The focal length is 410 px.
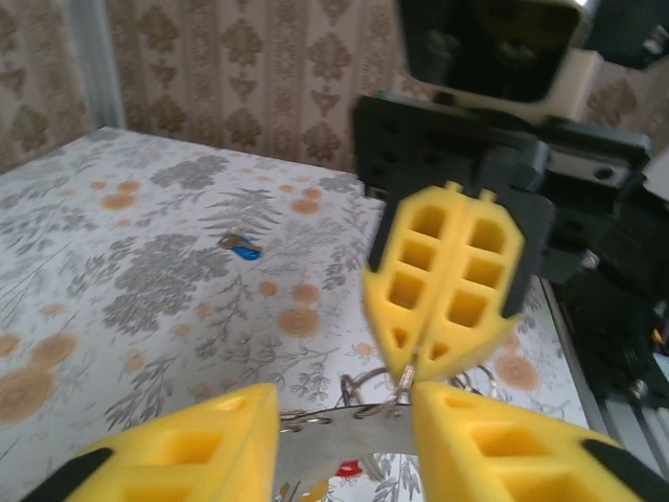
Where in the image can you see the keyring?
[361,434]

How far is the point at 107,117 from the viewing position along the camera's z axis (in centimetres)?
73.5

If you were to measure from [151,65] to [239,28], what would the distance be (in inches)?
7.03

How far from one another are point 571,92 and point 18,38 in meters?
0.725

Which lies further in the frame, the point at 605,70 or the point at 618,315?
the point at 605,70

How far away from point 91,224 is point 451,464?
513 millimetres

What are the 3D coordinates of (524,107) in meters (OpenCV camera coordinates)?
(0.065, -0.051, 0.142)

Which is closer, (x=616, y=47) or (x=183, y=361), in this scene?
(x=616, y=47)

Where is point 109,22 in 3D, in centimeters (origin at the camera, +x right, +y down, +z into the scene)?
(-37.6, -37.6, 66.2)

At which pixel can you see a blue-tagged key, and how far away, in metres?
(246, 251), 0.462 metres

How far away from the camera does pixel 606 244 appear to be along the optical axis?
0.363m

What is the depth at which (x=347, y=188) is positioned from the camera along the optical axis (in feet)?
2.039

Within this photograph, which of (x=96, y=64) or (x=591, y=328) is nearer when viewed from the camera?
(x=591, y=328)

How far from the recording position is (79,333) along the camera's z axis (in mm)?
344

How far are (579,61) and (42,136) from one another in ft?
2.486

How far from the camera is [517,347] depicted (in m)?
0.391

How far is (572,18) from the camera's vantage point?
8.6cm

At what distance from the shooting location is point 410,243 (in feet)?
0.432

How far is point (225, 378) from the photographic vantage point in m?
0.326
